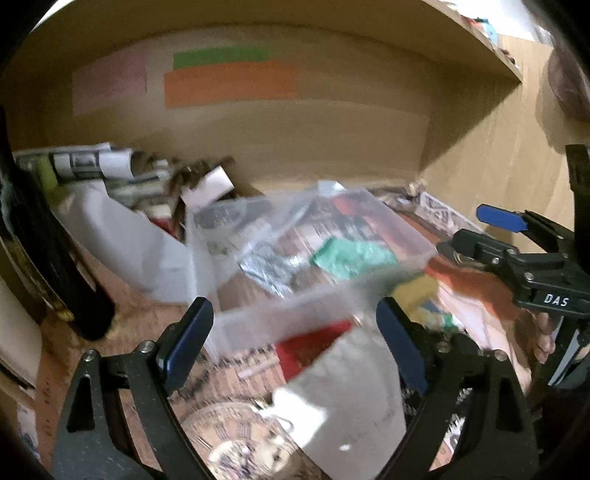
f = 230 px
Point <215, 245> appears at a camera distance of 30.1 centimeters.
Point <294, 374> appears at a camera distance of 17.9 centimeters.
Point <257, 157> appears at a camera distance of 35.7 centimeters.
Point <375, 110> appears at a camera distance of 35.8 centimeters.
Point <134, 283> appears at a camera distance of 21.2 centimeters.
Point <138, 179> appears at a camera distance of 21.7 centimeters.
